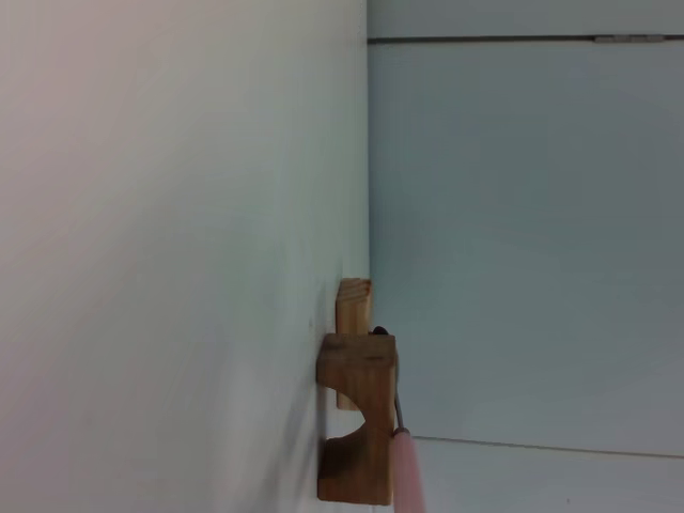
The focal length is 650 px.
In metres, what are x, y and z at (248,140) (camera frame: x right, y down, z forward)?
(-0.019, -0.026, 0.145)

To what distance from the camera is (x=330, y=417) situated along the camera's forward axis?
0.986 ft

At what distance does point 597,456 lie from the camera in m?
0.63

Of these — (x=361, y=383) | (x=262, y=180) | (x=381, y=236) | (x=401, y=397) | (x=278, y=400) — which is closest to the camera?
(x=262, y=180)

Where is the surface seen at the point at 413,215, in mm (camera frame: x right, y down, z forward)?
(65, -37, 540)

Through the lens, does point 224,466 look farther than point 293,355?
No

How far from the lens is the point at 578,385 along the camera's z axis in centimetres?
59.2

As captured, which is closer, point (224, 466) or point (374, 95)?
point (224, 466)

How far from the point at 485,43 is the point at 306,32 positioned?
29.0 centimetres

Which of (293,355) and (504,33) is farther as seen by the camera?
(504,33)

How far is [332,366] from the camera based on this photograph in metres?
0.25

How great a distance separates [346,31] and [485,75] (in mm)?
173

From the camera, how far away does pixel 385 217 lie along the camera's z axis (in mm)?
546

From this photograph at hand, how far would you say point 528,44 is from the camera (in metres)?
0.46

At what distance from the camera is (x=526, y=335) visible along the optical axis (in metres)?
0.58

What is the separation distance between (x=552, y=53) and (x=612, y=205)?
12.8 cm

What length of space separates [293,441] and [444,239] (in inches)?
14.27

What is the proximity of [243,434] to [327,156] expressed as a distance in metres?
0.16

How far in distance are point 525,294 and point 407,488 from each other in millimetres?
357

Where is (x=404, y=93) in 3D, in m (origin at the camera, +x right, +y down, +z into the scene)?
(0.053, -0.126, 0.494)

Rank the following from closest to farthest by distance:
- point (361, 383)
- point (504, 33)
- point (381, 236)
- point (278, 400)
1. point (278, 400)
2. point (361, 383)
3. point (504, 33)
4. point (381, 236)

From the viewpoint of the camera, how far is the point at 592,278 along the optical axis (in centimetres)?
53.9

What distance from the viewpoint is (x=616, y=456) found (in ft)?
2.05
